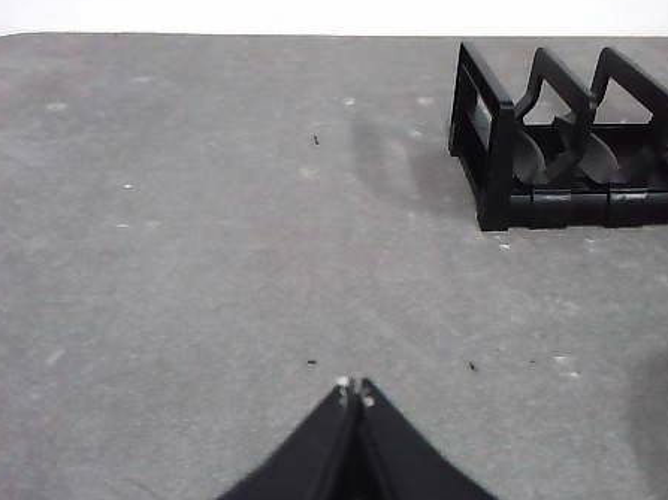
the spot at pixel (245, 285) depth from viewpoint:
35.0 cm
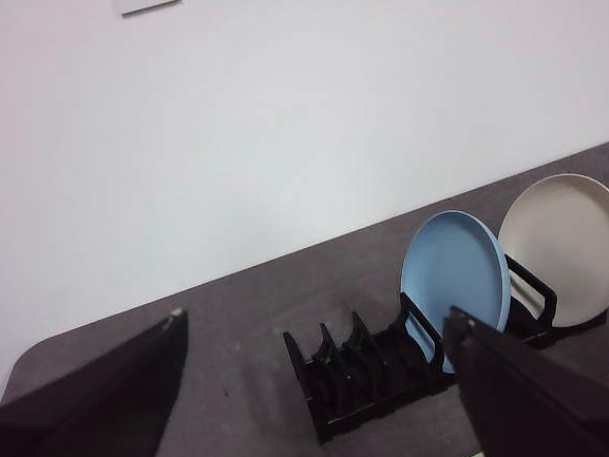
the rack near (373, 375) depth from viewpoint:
61.2 cm
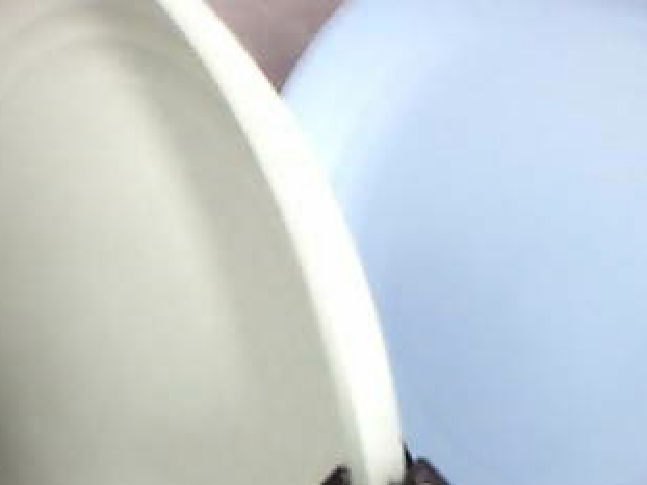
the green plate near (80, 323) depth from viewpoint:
18.2 cm
